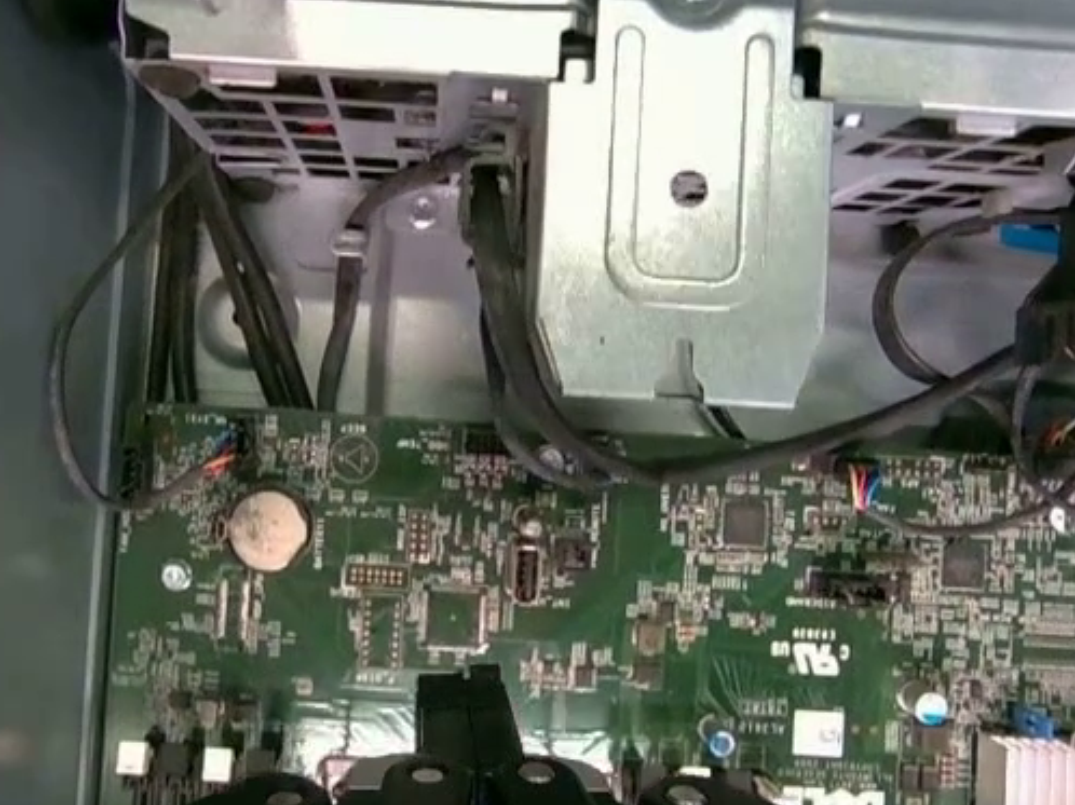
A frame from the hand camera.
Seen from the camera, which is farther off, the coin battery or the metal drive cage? coin battery
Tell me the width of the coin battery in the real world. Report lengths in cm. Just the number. 2.1
